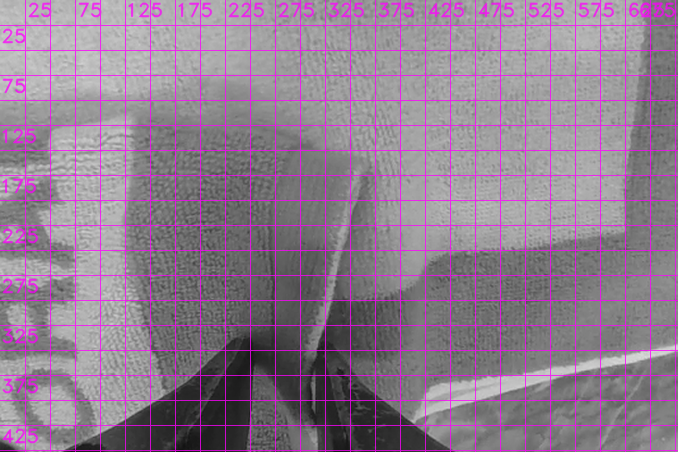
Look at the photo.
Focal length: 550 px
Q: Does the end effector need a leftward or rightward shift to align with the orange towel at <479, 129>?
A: right
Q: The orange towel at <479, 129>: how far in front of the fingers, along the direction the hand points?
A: 4.7 cm
